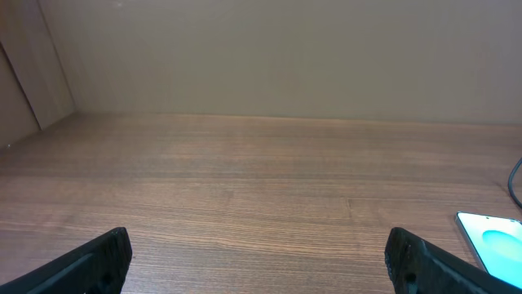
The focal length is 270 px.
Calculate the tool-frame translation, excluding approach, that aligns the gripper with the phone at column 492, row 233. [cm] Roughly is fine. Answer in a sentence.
Aligning the claw with the phone at column 492, row 233 in gripper coordinates takes 27 centimeters right and 15 centimeters down.
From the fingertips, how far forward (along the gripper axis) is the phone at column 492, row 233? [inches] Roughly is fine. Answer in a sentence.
To be level with the phone at column 492, row 233, the gripper must still advance 6 inches.
